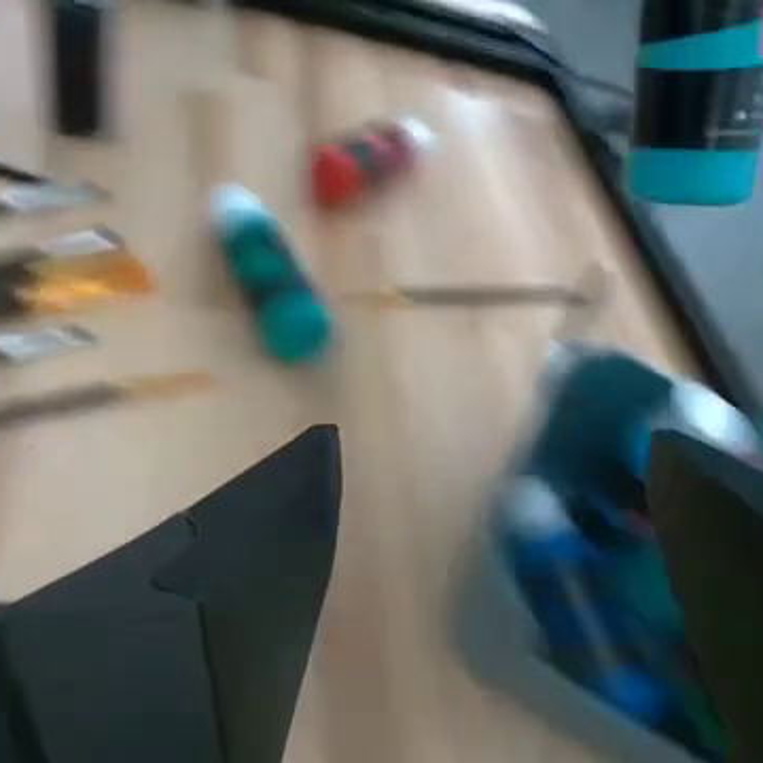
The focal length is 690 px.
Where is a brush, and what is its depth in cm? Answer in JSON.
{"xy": [153, 388], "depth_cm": 30.1}
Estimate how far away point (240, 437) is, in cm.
30.2
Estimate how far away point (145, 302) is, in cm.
32.9
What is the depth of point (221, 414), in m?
0.306
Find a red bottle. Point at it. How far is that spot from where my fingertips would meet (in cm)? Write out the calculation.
Where the fingertips would meet: pixel (508, 502), depth ≈ 10.9 cm
Red bottle: pixel (359, 160), depth ≈ 41.4 cm
Ahead = object depth - fingertip depth = 41.4 - 10.9 = 30.5 cm
Right of the fingertips ≈ -6.1 cm
Down from the fingertips ≈ -15.5 cm
Straight-line distance = √(ahead² + right² + down²) = √(30.5² + (-6.1)² + (-15.5)²) = 34.8 cm
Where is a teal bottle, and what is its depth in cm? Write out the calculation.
Pixel: (293, 321)
Edge pixels: (237, 287), (296, 257)
Apparent span = √((296 - 237)² + (287 - 257)²) = 66 px
Actual span ≈ 3.2 cm
Distance from the camera = focal length × actual span / apparent span = 690 × 3.2 / 66 = 33.5 cm
